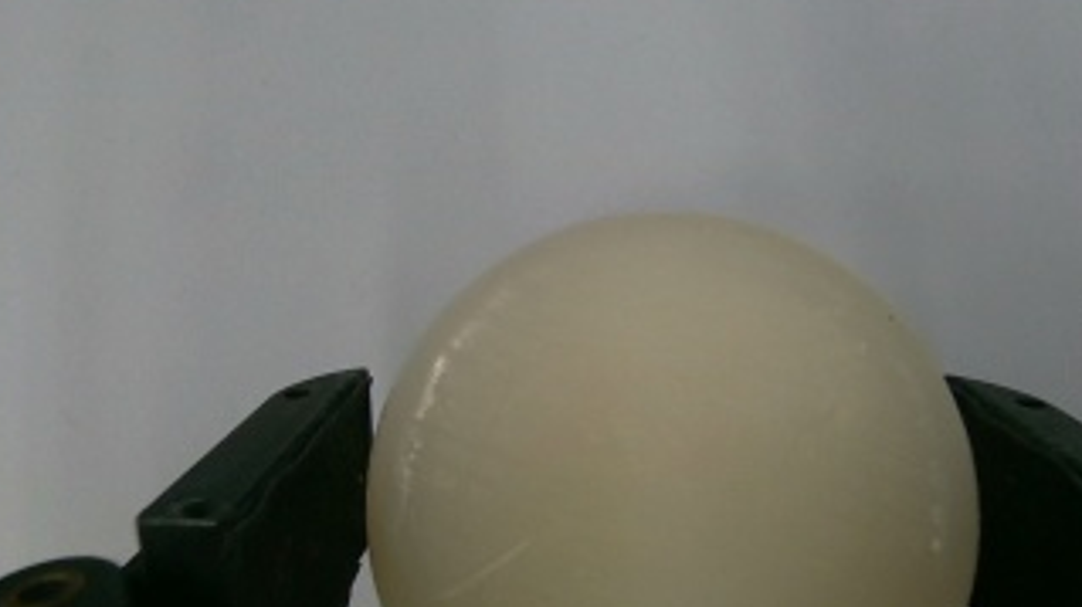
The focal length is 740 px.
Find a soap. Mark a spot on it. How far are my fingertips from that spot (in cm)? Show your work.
Where the fingertips would meet: at (633, 398), depth ≈ 11.2 cm
Soap: at (673, 479), depth ≈ 7.2 cm
Ahead = object depth - fingertip depth = 7.2 - 11.2 = -4.0 cm
Right of the fingertips ≈ 0.1 cm
Down from the fingertips ≈ 0.6 cm
Distance = √(ahead² + right² + down²) = √((-4.0)² + 0.1² + 0.6²) = 4.0 cm
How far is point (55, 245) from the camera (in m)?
0.120
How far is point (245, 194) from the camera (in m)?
0.119
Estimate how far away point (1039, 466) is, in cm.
6.9
